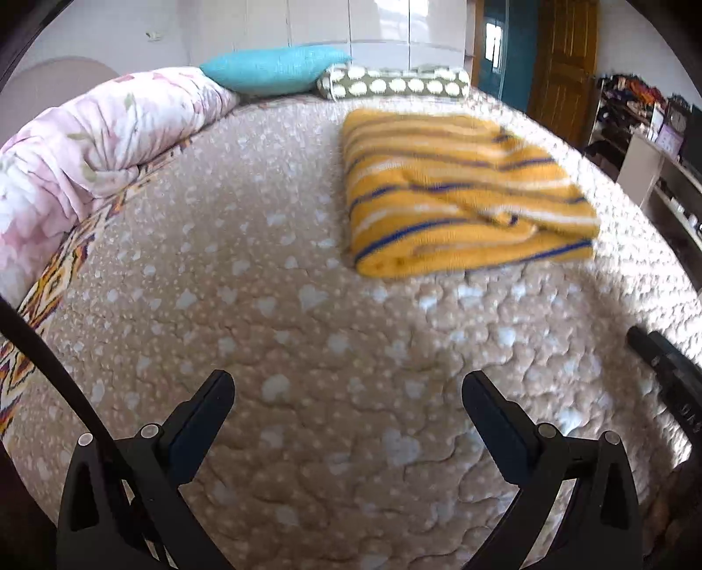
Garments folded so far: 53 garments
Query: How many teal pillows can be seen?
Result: one
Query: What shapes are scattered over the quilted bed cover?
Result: hearts
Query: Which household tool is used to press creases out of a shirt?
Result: an iron
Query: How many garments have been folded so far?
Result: 53 garments
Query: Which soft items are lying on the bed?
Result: folded yellow cloth, pillows, floral bedding
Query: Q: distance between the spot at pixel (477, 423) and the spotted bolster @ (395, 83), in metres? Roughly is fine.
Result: 0.74 m
